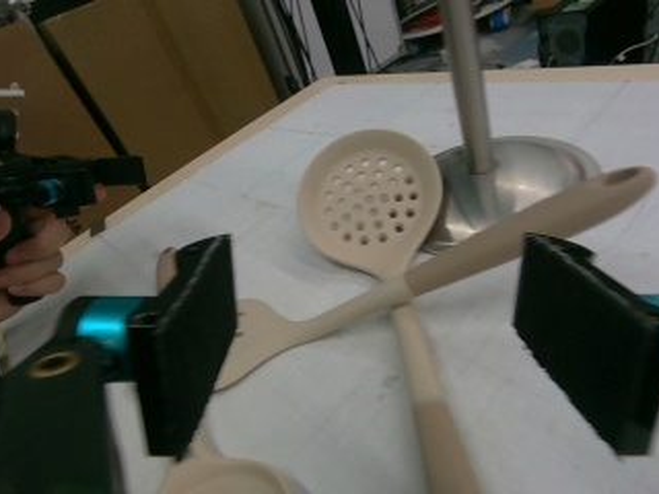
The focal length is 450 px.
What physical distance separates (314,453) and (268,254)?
0.179 m

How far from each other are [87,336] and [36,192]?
259 mm

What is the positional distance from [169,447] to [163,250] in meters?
0.381

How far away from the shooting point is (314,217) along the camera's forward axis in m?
0.324

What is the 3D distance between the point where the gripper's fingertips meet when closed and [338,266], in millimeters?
201

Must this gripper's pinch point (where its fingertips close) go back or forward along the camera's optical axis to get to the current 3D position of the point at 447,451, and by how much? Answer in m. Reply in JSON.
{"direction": "forward", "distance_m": 0.059}

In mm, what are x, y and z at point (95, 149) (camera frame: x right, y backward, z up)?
(-936, -1784, 392)

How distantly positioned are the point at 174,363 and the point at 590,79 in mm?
456

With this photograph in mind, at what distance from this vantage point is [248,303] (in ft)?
1.027

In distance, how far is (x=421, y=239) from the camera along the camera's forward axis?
287 millimetres

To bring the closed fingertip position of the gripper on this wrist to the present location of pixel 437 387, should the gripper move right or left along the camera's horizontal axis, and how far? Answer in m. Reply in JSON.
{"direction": "right", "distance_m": 0.038}

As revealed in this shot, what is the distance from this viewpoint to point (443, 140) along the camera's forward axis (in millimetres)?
407

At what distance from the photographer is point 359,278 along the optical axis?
29.7 cm

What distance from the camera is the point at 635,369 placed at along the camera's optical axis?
0.066 meters

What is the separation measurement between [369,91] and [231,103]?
1.665m

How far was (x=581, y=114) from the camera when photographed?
36.1 cm

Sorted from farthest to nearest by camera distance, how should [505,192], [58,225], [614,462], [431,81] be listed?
[431,81], [58,225], [505,192], [614,462]

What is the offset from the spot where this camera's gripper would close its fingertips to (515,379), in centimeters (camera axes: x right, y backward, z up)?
(7.6, -9.1, -5.4)

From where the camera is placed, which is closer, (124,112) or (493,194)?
(493,194)

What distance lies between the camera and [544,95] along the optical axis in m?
0.409

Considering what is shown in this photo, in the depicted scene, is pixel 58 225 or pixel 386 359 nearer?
pixel 386 359

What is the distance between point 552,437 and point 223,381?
0.172m

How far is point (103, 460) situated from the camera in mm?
47

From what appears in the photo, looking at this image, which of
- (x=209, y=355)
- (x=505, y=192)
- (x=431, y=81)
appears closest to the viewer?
(x=209, y=355)

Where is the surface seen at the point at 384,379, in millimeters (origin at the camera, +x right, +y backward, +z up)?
(28, -228, -68)

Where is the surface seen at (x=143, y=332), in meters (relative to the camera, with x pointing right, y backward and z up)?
(-0.028, -0.068, -0.013)

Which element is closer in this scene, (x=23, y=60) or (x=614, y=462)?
(x=614, y=462)
